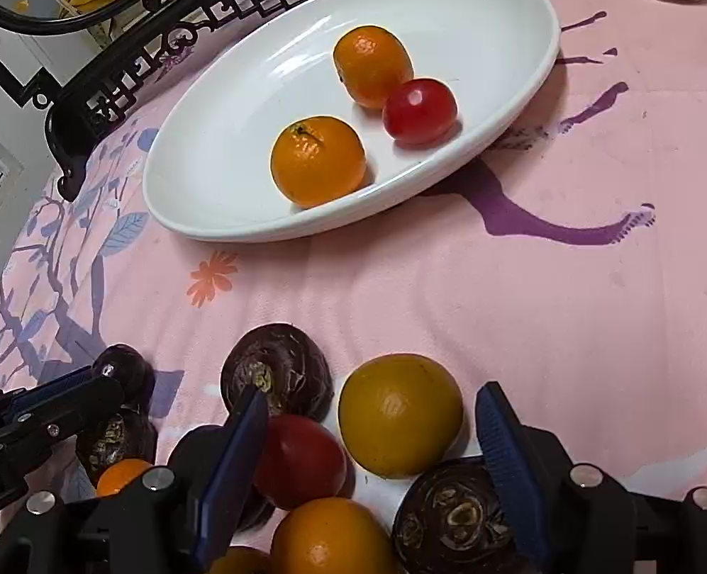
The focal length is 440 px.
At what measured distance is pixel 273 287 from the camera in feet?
0.628

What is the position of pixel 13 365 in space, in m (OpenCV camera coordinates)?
(-0.296, 0.068, 0.289)

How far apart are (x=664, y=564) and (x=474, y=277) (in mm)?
115

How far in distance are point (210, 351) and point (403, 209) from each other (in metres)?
0.106

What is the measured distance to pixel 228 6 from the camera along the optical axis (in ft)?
1.188

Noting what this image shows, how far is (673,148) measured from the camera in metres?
0.139

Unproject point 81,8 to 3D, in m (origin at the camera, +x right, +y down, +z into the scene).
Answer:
(-0.282, -0.281, 0.312)

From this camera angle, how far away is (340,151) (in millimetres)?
170

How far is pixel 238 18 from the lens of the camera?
1.241ft

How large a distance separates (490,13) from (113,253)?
0.296m

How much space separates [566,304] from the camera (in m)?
0.133

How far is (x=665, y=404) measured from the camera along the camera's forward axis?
0.335 ft

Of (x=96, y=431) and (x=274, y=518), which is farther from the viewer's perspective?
(x=96, y=431)

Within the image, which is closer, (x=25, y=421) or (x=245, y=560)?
(x=245, y=560)

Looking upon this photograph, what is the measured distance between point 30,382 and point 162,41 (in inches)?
13.83

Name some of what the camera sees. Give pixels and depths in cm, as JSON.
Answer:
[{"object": "white oval plate", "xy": [488, 10], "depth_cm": 22.2}, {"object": "red tomato", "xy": [420, 112], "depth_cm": 17.2}]

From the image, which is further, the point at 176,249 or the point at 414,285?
the point at 176,249

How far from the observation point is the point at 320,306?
0.574 feet
